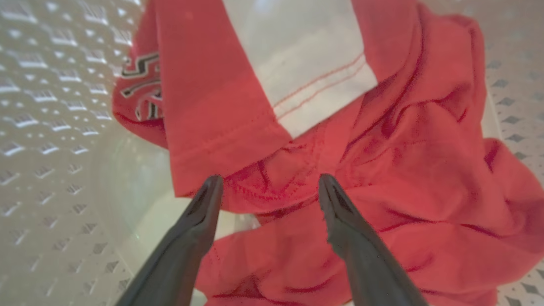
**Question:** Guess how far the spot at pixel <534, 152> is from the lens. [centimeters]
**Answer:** 13.0

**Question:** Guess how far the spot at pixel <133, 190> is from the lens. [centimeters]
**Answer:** 14.9

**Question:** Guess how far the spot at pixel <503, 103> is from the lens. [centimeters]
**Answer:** 13.5

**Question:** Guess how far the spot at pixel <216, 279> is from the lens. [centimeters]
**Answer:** 15.1

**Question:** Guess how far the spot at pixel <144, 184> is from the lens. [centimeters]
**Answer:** 15.1

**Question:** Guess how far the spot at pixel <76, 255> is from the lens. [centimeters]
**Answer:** 12.4

